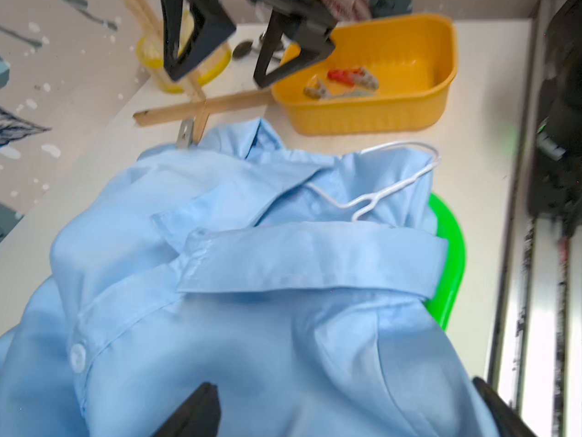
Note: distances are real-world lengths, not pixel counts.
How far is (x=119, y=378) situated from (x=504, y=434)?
166mm

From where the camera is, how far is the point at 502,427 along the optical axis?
0.222ft

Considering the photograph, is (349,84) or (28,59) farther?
(28,59)

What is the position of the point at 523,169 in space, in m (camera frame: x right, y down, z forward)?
(0.266, -0.053, 0.319)

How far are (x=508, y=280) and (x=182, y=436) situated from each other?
304 millimetres

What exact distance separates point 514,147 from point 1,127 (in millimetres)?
784

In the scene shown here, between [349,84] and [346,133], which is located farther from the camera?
[349,84]

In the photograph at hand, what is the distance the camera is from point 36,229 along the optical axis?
1.824 feet

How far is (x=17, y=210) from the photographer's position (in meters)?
0.61

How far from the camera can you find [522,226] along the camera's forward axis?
28.9 cm

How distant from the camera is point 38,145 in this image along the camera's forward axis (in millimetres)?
626

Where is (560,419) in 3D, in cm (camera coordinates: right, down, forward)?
(20.8, 14.5, 21.1)

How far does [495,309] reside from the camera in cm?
26.4

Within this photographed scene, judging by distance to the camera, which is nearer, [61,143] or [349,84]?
[349,84]

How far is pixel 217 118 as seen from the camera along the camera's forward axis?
1.835 ft

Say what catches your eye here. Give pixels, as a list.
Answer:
- hanger (373, 199)

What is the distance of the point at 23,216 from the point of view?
2.039 ft

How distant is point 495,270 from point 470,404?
0.25m
